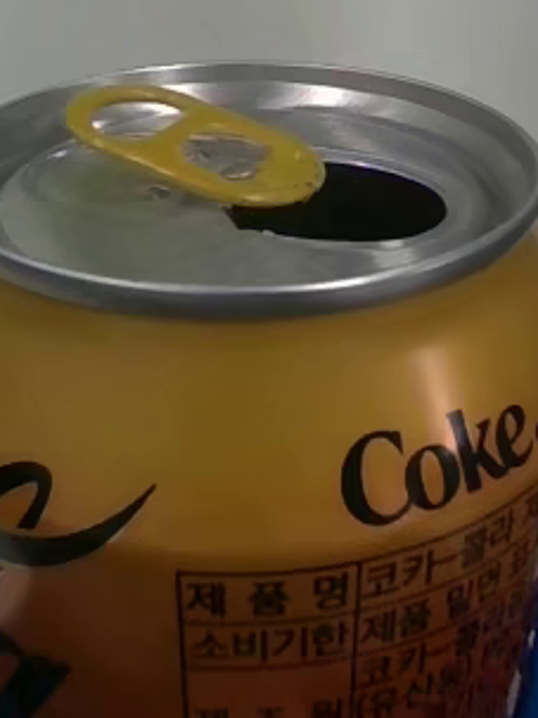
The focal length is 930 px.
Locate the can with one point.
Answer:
(238, 489)

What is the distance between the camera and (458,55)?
357 mm

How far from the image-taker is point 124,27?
1.111 ft

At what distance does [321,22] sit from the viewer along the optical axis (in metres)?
0.352

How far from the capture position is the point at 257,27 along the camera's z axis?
0.347m

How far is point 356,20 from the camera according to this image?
35.5 centimetres
